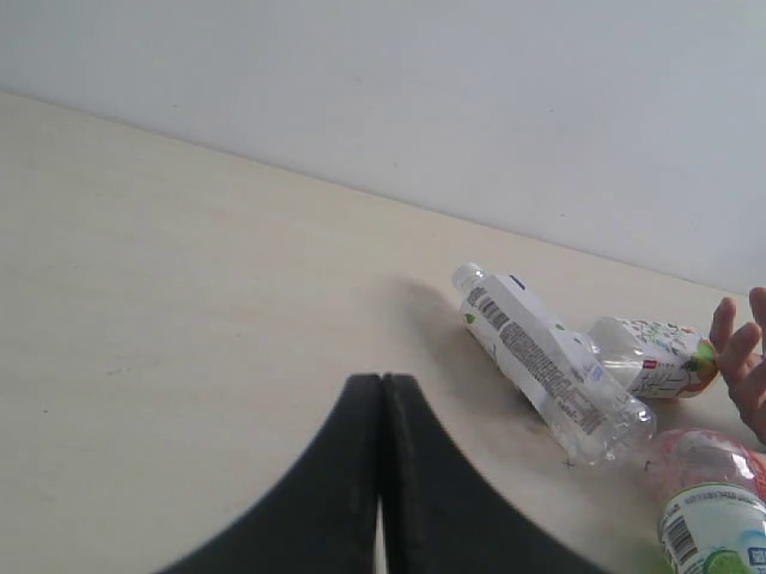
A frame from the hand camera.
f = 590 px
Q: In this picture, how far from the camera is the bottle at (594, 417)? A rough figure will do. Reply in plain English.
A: I'd estimate 41 centimeters.
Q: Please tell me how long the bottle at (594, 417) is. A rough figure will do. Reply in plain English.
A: Around 22 centimeters long.
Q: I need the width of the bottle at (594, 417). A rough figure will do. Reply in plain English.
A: Looks like 6 centimeters.
